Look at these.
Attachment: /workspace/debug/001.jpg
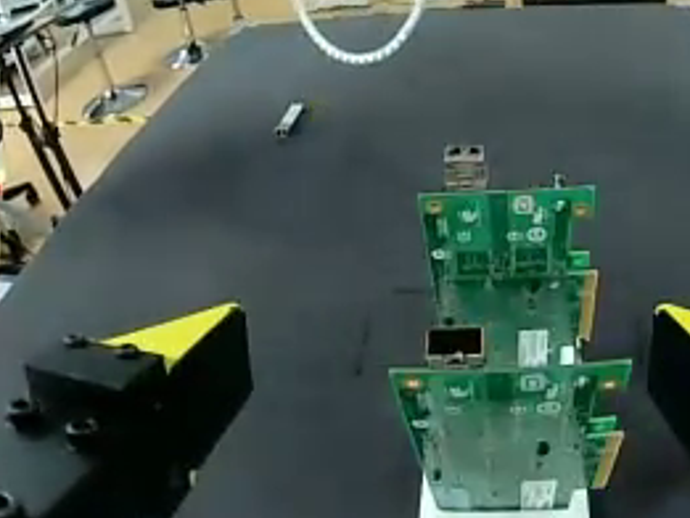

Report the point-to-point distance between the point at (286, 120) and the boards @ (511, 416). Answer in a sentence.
Measured point to point, the point at (286, 120) and the boards @ (511, 416) are 44.6 cm apart.
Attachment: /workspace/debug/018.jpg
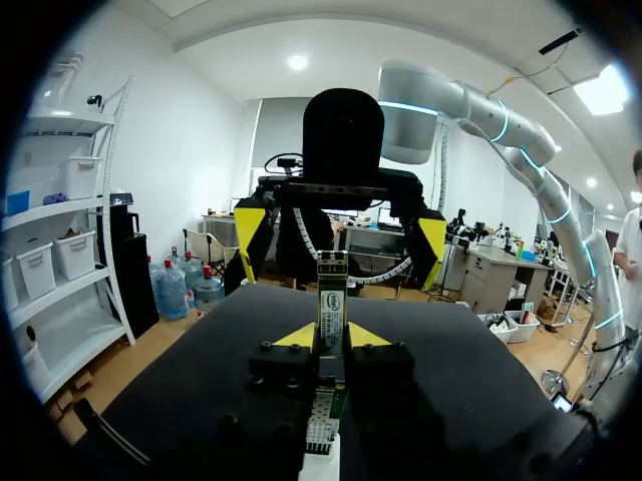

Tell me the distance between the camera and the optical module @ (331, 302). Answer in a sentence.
In camera coordinates, the optical module @ (331, 302) has a depth of 11.1 cm.
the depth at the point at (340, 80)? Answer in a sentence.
Looking through the camera, the point at (340, 80) is about 201.6 cm away.
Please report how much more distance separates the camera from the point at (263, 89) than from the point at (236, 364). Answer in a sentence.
With the point at (236, 364) set to zero depth, the point at (263, 89) sits at 198.6 cm.
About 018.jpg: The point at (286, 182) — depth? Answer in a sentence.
From where the picture was taken, the point at (286, 182) is about 16.6 cm away.
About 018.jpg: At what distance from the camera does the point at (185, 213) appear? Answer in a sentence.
The point at (185, 213) appears at a camera distance of 200.1 cm.
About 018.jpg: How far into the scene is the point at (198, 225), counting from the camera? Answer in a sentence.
Seen from the camera, the point at (198, 225) lies at a depth of 228.1 cm.
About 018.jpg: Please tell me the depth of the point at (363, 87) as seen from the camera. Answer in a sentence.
The point at (363, 87) appears at a camera distance of 212.1 cm.
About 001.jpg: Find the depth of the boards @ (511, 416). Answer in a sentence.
Measured from the camera, the boards @ (511, 416) are 15.6 cm away.
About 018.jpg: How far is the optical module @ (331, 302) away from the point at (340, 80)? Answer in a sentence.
A straight line from the optical module @ (331, 302) to the point at (340, 80) would be 280.5 cm long.
